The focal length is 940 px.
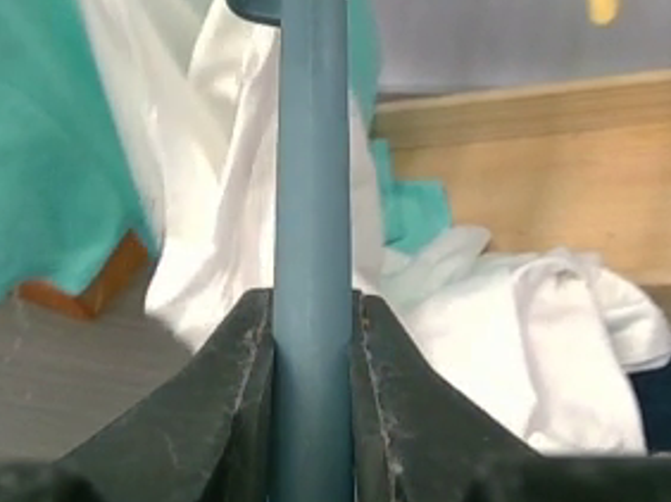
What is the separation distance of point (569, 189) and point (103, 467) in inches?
29.62

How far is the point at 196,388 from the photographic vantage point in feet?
0.333

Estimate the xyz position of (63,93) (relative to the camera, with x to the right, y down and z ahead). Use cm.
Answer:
(-14.0, -8.1, 47.6)

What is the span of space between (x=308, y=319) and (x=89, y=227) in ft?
1.413

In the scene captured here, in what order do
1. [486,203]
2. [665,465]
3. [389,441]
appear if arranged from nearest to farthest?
1. [665,465]
2. [389,441]
3. [486,203]

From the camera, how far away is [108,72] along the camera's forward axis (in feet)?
1.318

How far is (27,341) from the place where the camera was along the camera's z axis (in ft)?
2.821

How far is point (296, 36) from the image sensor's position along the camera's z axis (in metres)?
0.136

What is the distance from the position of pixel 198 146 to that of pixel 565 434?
233mm

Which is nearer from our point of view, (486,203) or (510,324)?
(510,324)

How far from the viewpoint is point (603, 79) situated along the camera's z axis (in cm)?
80.9

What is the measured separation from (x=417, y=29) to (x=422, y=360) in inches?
33.48

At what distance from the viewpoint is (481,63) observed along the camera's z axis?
0.931 m

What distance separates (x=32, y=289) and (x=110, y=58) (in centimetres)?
51.7

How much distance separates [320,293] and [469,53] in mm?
844

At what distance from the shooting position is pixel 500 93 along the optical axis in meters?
0.836

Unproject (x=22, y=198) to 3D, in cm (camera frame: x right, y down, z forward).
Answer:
(-16.3, -2.8, 48.3)

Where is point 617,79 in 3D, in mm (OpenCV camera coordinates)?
(244, -149, 804)

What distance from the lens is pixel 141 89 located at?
0.402 m

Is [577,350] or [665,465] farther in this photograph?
[577,350]

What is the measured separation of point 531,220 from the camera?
78.5 cm

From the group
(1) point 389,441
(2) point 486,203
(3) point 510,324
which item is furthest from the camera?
(2) point 486,203
